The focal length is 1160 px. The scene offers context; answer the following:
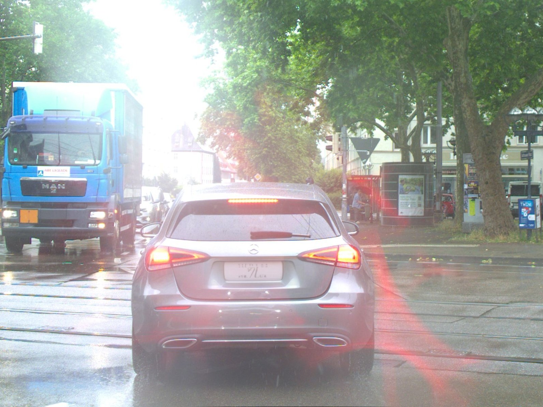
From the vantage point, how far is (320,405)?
25.3ft

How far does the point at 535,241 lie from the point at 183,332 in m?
26.8

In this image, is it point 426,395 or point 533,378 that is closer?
point 426,395

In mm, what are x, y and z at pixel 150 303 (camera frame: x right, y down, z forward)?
(-817, 672, 7852)

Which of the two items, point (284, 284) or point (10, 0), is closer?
point (284, 284)

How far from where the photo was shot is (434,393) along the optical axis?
25.7ft

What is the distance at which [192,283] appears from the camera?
25.9 ft

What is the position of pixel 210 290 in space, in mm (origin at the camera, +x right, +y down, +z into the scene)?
(-410, 586, 7873)

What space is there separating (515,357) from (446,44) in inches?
1260

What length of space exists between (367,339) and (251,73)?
53.7 m

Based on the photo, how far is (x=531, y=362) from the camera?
9582 mm

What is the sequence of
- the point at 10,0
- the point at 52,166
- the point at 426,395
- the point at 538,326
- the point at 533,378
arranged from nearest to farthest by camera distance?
1. the point at 426,395
2. the point at 533,378
3. the point at 538,326
4. the point at 52,166
5. the point at 10,0

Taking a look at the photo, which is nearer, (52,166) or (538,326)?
(538,326)

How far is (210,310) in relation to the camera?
7.86m

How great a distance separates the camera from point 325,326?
7.80 metres

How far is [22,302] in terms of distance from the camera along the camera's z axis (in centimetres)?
1397

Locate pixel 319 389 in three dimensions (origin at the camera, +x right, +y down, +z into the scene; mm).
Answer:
(323, 1232, 7761)

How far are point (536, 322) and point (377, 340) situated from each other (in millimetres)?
4925

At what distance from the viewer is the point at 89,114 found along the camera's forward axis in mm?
27124

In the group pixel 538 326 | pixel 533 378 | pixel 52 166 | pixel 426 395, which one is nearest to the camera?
pixel 426 395

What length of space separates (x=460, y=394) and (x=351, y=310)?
3.02 ft

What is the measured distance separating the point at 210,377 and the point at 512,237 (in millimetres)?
28510

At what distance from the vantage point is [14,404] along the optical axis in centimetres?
773
